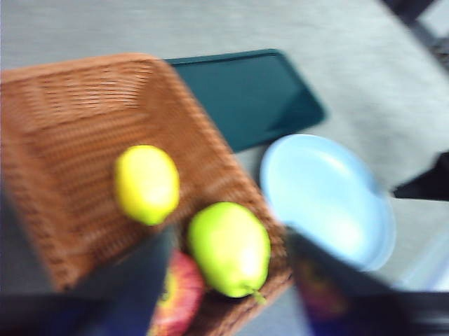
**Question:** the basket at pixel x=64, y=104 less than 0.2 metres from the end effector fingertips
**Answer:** no

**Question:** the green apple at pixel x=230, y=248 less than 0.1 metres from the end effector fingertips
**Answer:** no

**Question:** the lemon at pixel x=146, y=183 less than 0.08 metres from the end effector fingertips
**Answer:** no

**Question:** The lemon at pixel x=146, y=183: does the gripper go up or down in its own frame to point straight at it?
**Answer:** down

